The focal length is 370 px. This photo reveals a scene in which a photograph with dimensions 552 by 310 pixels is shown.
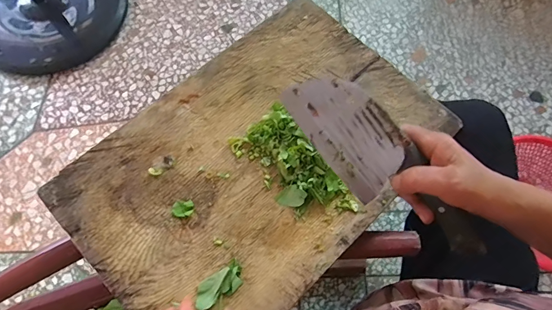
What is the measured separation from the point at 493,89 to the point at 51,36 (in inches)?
48.01

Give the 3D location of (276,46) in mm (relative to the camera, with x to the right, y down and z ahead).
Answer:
(1, -163, 560)

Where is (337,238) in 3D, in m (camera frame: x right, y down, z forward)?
(0.076, 0.104, 0.447)

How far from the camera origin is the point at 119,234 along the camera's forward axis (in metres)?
0.457

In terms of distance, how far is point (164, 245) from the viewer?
454 mm

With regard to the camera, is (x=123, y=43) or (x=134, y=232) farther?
(x=123, y=43)

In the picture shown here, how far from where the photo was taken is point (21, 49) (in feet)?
3.210

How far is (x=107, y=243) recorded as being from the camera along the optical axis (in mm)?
451

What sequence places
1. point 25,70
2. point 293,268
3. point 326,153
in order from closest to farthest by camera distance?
point 326,153 → point 293,268 → point 25,70

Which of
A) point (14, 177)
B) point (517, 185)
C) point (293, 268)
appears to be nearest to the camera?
point (517, 185)

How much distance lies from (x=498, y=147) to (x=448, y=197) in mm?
267

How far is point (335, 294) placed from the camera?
806mm

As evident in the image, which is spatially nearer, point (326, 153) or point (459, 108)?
point (326, 153)

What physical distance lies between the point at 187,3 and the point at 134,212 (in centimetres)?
81.0

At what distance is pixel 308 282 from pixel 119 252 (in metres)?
0.231

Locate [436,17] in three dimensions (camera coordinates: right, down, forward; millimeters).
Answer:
(455, -390, 1029)

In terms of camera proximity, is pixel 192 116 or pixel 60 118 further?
pixel 60 118

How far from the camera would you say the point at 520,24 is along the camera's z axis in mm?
1007

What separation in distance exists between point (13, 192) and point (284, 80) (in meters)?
0.761

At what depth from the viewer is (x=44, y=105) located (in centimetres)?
98.2

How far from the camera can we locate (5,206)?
2.924ft

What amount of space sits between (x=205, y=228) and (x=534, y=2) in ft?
3.646

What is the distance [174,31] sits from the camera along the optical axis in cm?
105.6
